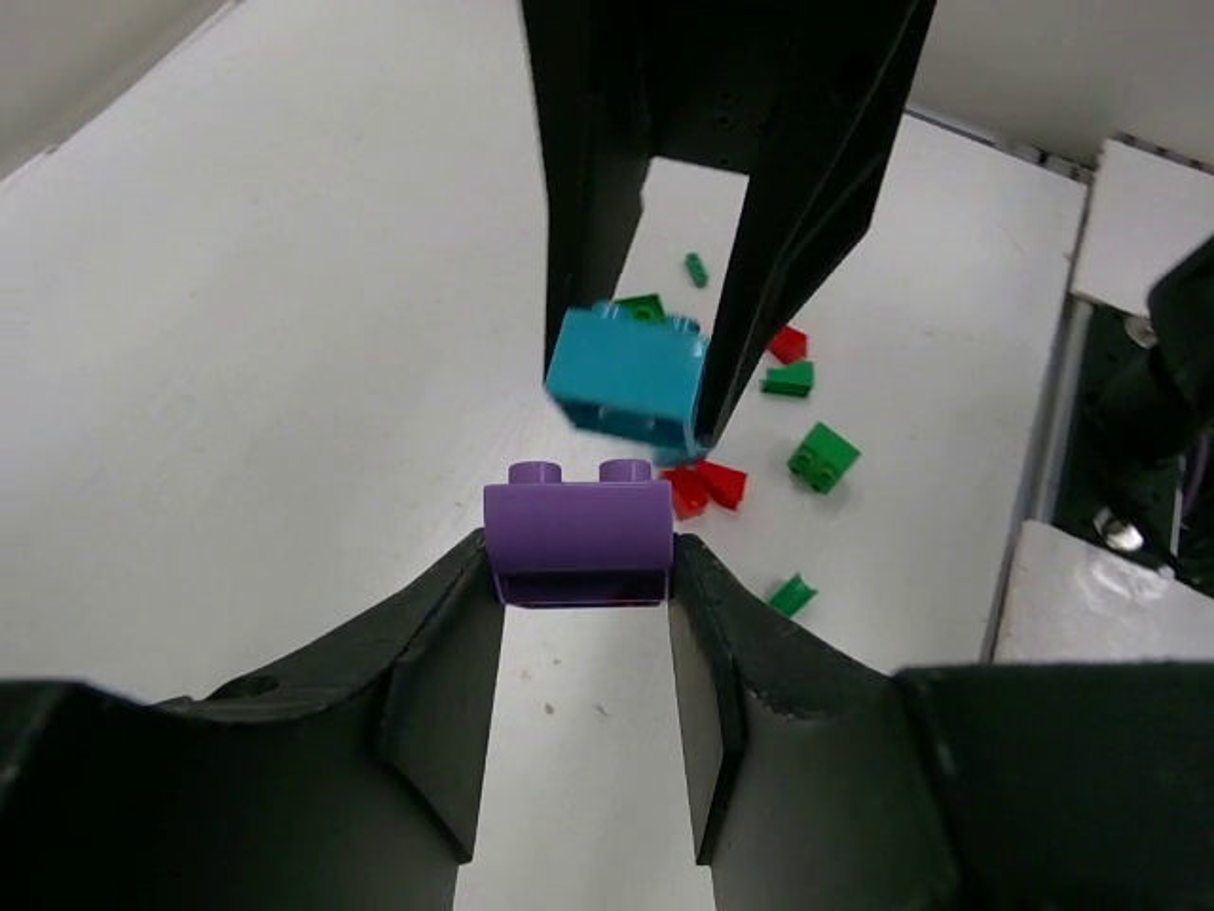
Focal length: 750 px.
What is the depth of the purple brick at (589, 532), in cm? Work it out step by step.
Actual size ~ 3.1 cm
Endpoints: (486, 535), (672, 531)
Size in the image = sqrt((672 - 486)**2 + (535 - 531)**2) = 186 px
Depth = focal length * actual size / size in the image = 750 * 3.1 / 186 = 12.5 cm
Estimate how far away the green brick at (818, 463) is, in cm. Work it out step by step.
Actual size ~ 3.5 cm
Endpoints: (804, 482), (839, 437)
Size in the image = sqrt((839 - 804)**2 + (482 - 437)**2) = 57 px
Depth = focal length * actual size / size in the image = 750 * 3.5 / 57 = 46.1 cm
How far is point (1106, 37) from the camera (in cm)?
57.6
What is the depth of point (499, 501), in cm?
12.4
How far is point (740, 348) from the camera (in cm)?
15.9
